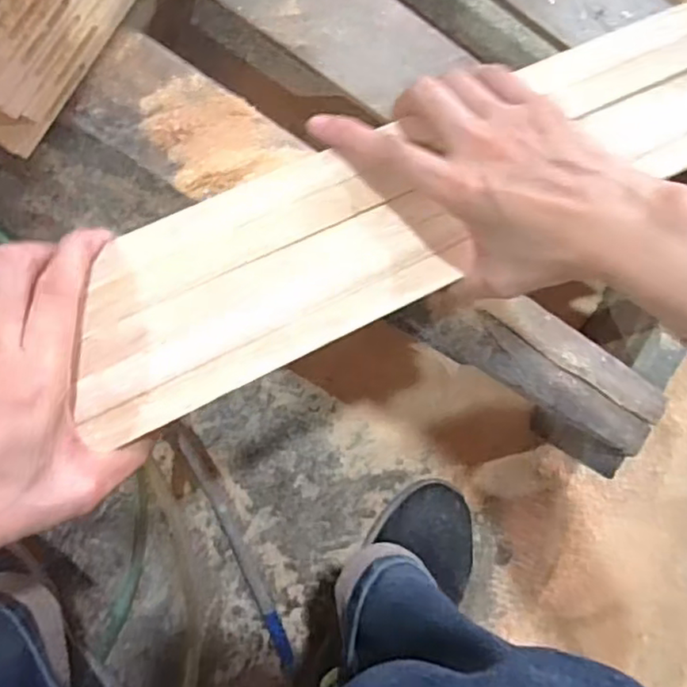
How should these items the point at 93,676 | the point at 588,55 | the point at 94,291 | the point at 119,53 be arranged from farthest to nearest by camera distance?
1. the point at 93,676
2. the point at 119,53
3. the point at 588,55
4. the point at 94,291

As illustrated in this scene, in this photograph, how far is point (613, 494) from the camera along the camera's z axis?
0.621 m

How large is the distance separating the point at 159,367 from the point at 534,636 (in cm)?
48.1

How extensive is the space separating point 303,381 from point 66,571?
0.255 meters

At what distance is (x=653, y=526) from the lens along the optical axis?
633 millimetres

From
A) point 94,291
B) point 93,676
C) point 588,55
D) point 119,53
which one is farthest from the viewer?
point 93,676

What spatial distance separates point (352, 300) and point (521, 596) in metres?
0.413

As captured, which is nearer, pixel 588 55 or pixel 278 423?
pixel 588 55

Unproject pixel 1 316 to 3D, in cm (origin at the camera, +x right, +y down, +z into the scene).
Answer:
(-14.9, -1.3, 27.6)

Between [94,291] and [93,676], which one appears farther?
[93,676]

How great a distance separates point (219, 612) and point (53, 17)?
0.487 meters

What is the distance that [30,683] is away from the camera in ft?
1.239

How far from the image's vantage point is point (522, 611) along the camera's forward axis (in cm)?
62.1

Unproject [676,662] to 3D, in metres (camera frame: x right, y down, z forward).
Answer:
(0.329, 0.311, 0.656)

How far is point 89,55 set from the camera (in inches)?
15.48

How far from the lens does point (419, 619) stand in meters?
0.349

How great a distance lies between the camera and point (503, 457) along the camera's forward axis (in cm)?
59.8

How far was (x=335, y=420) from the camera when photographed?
0.578 metres

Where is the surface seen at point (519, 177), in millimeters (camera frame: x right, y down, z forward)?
(86, -81, 298)

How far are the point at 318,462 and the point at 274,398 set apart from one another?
0.070 m

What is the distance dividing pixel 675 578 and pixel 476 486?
0.231 metres

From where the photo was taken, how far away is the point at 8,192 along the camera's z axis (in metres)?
0.518

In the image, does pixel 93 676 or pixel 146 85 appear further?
pixel 93 676
